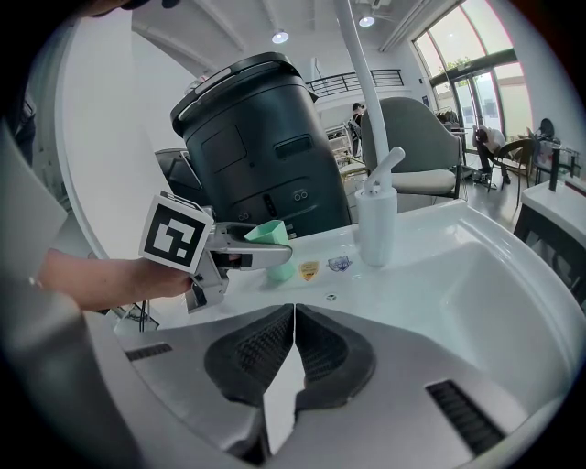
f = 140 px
How far from the camera would you say the point at (332, 116) is?
[A] 1140.6 centimetres
[B] 698.5 centimetres
[C] 262.0 centimetres
[D] 427.8 centimetres
D
How far from the camera would you say the point at (248, 154) is?
[A] 24.4 centimetres
[B] 40.5 centimetres
[C] 14.6 centimetres
[D] 67.4 centimetres
B
How far from the camera would you say the point at (388, 191) is?
[A] 70.2 centimetres
[B] 14.9 centimetres
[C] 152.7 centimetres
[D] 32.3 centimetres
B
How far from the camera would you say the point at (204, 216) is?
[A] 7.2 centimetres
[B] 20.3 centimetres
[C] 12.1 centimetres
C
How far from the camera would you say the point at (288, 116) is?
[A] 18.8 centimetres
[B] 35.6 centimetres
B
How far from the camera would you say the point at (409, 279) is?
[A] 15.9 centimetres
[B] 22.9 centimetres
[C] 33.0 centimetres
[D] 11.1 centimetres
A
Distance from the point at (332, 116) to the point at (204, 216)?
[A] 344.0 centimetres
[B] 637.2 centimetres
B
Give the 3D distance separating the point at (248, 154) and the point at (288, 116).
[A] 12.0 centimetres
[B] 17.8 centimetres
B
